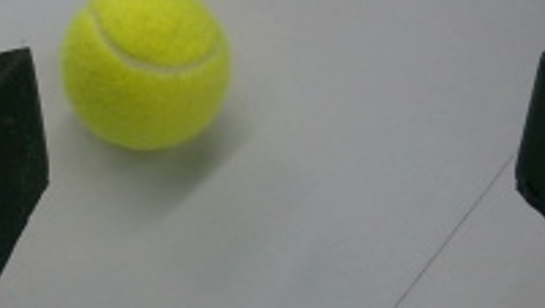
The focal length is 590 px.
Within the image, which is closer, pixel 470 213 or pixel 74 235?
pixel 74 235

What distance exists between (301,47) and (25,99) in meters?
0.21

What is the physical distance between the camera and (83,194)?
23.2 centimetres

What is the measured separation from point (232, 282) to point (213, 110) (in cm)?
6.5

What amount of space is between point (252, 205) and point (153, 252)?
0.142ft

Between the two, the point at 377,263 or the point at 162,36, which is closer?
the point at 162,36

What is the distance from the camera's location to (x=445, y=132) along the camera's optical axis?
0.905 feet

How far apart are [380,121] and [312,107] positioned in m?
0.03

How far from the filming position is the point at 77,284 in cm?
21.3

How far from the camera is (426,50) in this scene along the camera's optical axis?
304mm

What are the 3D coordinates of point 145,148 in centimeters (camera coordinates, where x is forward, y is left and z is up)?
(22.8, 4.9, 0.2)

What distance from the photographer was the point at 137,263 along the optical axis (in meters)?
0.22

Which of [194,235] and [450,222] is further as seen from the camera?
[450,222]

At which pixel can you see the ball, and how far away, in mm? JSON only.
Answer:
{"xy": [148, 61], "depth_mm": 202}

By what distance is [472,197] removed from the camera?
0.26m

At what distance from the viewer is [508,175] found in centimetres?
26.7

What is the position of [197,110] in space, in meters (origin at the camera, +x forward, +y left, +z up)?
(0.220, 0.028, 0.016)

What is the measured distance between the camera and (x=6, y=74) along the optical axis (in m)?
0.09
